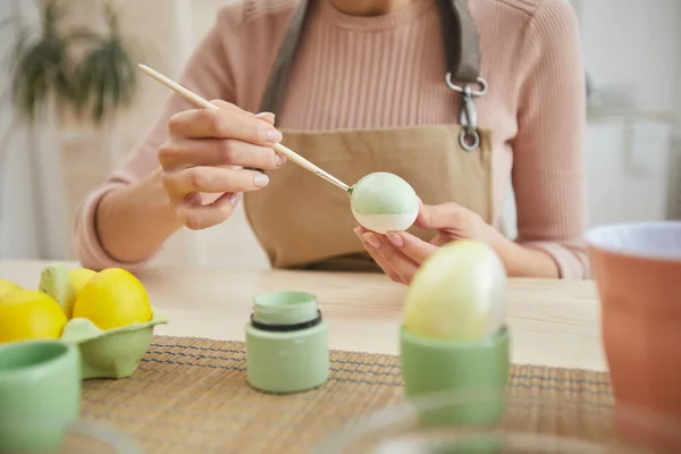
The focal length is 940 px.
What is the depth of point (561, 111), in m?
0.925
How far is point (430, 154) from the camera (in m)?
0.873
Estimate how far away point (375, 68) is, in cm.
95.9
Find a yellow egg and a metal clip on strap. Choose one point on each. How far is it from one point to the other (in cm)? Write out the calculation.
Yellow egg: pixel (457, 293), depth ~ 43.4 cm
Metal clip on strap: pixel (469, 112), depth ~ 87.8 cm
Gap across the image ~ 15.3 cm
Depth gap = 87.8 - 43.4 = 44.4 cm
Straight-line distance = sqrt(gap across the image**2 + depth gap**2) = sqrt(15.3**2 + 44.4**2) = 47.0 cm
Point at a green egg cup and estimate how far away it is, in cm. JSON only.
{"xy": [457, 376], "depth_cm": 43.4}
